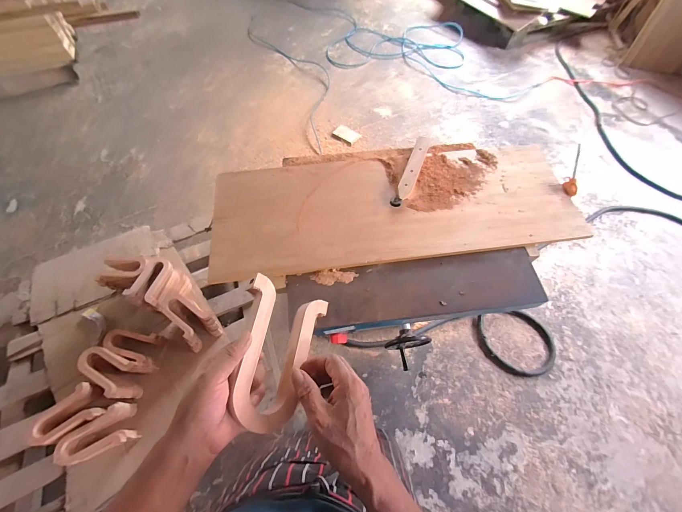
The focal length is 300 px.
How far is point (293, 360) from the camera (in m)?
0.396
